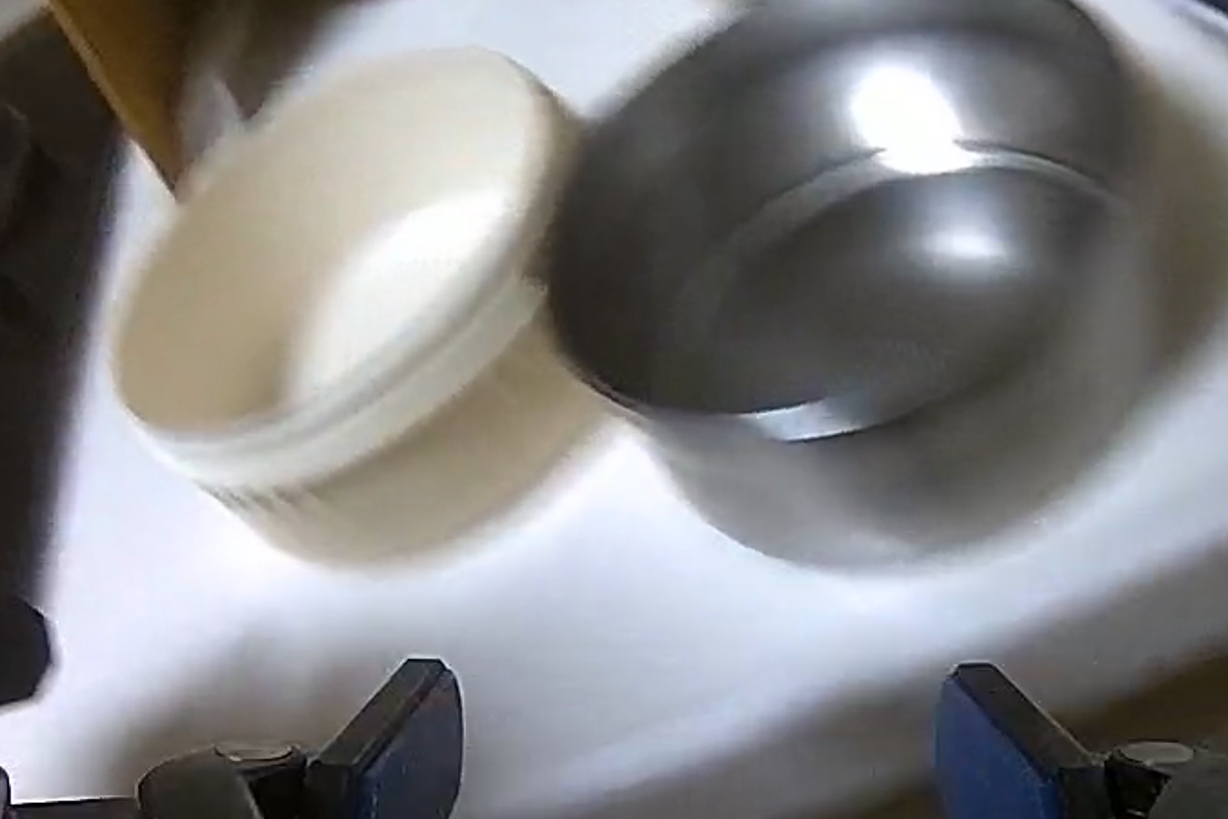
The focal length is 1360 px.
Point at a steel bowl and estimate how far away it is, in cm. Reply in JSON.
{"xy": [855, 252], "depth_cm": 28.6}
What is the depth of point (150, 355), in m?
0.297
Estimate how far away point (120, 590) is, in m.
0.318
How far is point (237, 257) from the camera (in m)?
0.328
